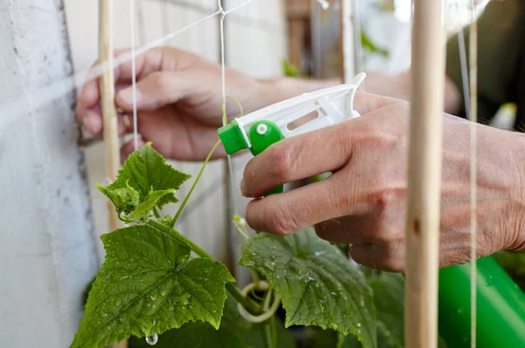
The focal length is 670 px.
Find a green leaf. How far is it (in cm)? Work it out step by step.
Pixel: (147, 176)
Endpoints: (99, 187), (190, 176)
Span in the image = sqrt((190 - 99)**2 + (187 - 176)**2) = 92 px
True span ~ 5.6 cm
Distance = focal length * true span / span in the image = 670 * 5.6 / 92 = 40.8 cm
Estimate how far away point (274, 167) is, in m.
0.38
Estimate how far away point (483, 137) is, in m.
0.41
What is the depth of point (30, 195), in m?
0.43
